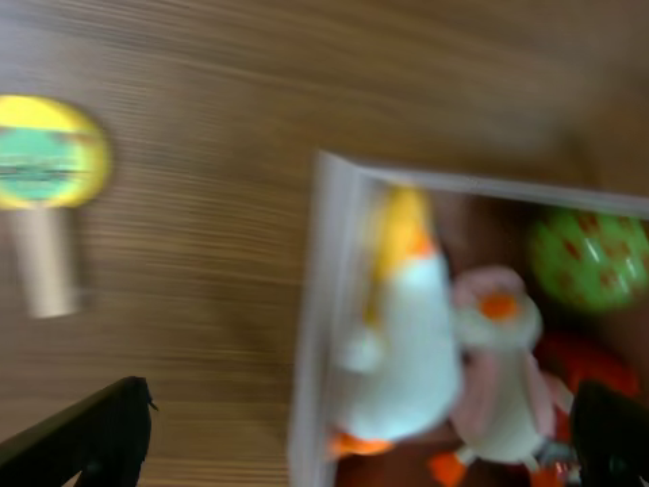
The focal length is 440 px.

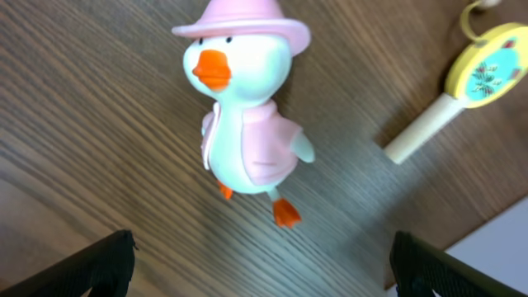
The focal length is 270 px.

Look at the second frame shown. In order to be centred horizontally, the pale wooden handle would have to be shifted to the left.
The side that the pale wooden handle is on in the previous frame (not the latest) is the left.
